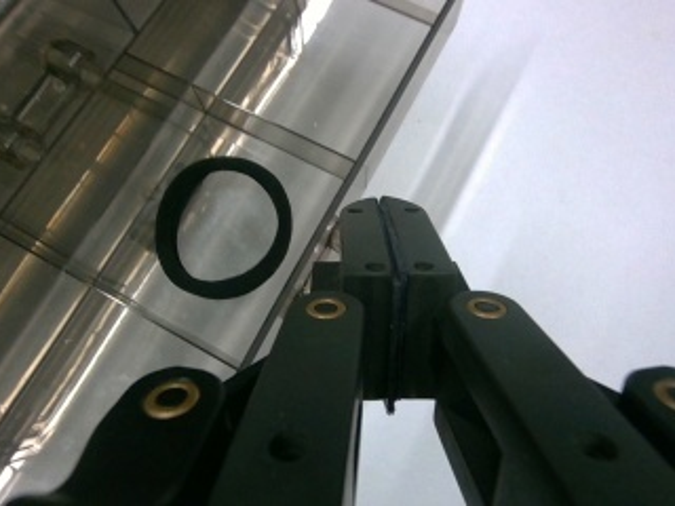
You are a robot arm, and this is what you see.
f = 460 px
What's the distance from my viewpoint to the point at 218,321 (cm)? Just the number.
18.4
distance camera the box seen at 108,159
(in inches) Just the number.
5.9
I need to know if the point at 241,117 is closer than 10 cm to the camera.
No
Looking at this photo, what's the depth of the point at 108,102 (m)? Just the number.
0.140
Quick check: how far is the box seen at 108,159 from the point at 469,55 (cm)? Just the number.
15.8
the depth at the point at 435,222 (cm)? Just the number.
18.6
